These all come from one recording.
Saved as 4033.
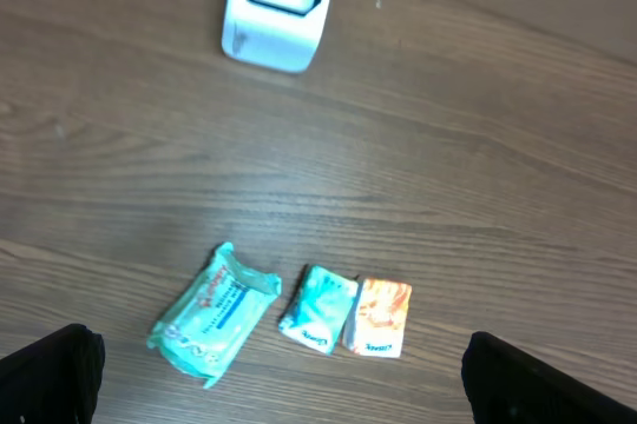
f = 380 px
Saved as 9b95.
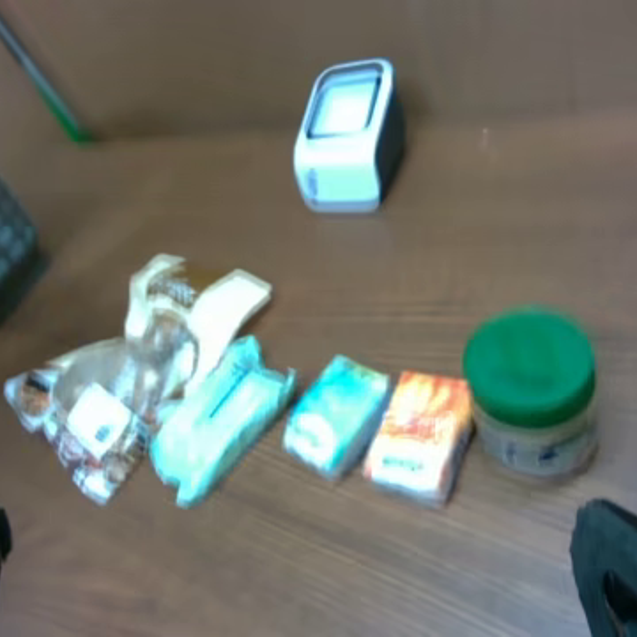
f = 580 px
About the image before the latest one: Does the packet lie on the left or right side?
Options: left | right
left
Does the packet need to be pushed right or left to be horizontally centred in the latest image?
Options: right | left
left
